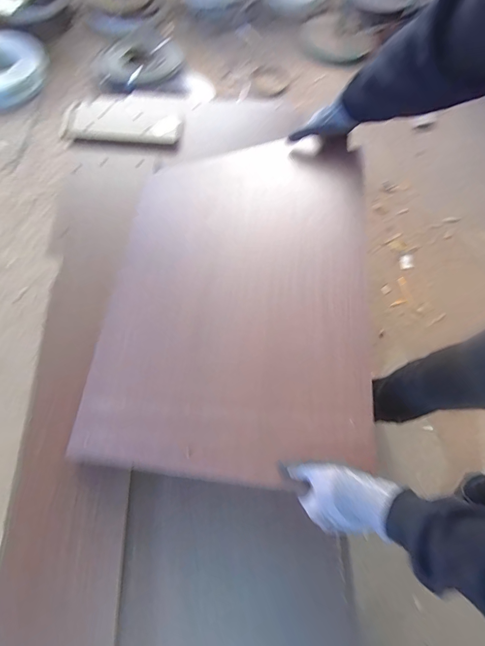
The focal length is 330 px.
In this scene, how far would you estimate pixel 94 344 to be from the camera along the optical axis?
670 millimetres

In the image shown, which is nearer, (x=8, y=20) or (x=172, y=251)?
(x=172, y=251)

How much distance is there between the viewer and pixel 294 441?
49.0 cm

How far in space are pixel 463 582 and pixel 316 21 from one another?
2667 millimetres

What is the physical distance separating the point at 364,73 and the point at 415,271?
3.295 feet

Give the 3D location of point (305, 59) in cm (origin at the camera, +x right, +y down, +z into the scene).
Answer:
(36.1, -150.2, 188.1)

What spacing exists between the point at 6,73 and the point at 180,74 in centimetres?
78.3

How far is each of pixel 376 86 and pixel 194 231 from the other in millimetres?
422

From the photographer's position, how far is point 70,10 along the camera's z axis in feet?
5.828

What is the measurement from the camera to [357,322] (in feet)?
1.772

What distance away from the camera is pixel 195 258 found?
28.03 inches

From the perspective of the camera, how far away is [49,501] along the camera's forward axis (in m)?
0.588

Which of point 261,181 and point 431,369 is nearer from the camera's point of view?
point 431,369

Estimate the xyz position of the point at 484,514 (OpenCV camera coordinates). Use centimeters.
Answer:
(22.2, 17.5, 30.3)

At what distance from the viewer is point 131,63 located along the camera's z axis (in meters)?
1.652

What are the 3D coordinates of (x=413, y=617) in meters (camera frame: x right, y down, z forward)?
(0.501, 0.863, 0.967)

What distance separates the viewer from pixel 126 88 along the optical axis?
1.566m

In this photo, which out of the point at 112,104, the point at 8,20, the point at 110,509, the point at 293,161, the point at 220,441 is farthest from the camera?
the point at 8,20

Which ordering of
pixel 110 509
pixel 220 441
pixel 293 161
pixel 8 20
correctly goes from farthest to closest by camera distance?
pixel 8 20, pixel 293 161, pixel 110 509, pixel 220 441

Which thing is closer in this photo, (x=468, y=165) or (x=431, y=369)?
(x=431, y=369)

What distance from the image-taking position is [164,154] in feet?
3.076

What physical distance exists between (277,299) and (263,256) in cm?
11.1

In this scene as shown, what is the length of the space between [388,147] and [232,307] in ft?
4.671
